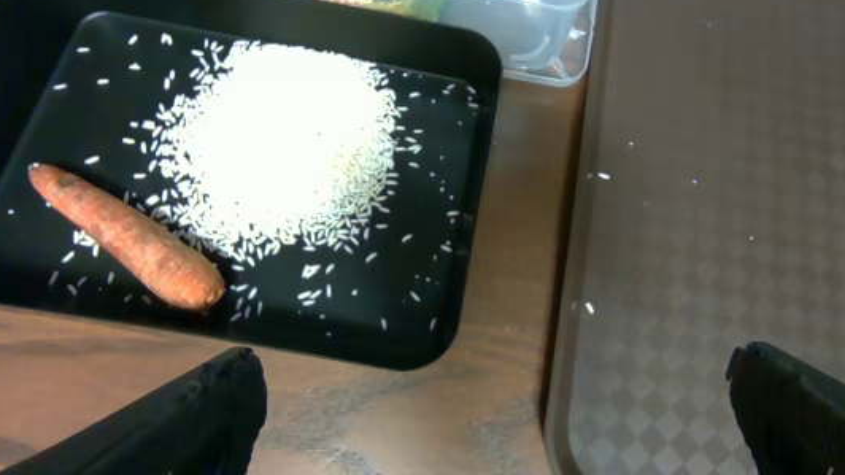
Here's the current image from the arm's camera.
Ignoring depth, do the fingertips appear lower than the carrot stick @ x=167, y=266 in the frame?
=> Yes.
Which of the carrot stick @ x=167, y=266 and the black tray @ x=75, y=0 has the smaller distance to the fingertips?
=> The carrot stick.
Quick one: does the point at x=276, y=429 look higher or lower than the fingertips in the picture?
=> Lower.
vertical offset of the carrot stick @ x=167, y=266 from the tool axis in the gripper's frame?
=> 7.1 cm down.
